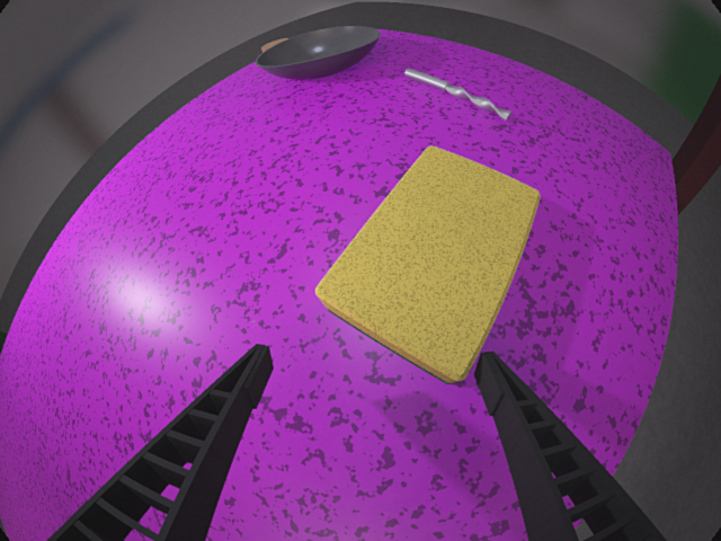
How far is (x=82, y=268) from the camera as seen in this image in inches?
7.55

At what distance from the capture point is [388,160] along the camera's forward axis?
179 millimetres

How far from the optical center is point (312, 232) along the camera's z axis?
15.9 centimetres

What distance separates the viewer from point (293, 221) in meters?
0.166

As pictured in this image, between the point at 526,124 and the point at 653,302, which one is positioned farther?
the point at 526,124

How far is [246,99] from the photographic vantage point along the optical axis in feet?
0.887

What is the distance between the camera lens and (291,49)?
286 millimetres

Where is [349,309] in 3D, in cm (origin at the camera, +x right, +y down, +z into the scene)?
(-0.4, 1.5, 10.9)

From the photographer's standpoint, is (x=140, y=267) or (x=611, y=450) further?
(x=140, y=267)

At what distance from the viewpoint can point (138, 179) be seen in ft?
0.784

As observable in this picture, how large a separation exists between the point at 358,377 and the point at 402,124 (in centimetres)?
18.6

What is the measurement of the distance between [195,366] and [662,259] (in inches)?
12.69

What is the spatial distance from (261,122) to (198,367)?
0.226 metres

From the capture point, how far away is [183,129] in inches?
10.71

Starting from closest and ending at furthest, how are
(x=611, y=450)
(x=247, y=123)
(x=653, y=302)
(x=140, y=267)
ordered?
(x=611, y=450)
(x=653, y=302)
(x=140, y=267)
(x=247, y=123)

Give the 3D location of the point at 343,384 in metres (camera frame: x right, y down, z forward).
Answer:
(-0.008, 0.052, 0.118)

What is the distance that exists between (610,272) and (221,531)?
267 millimetres
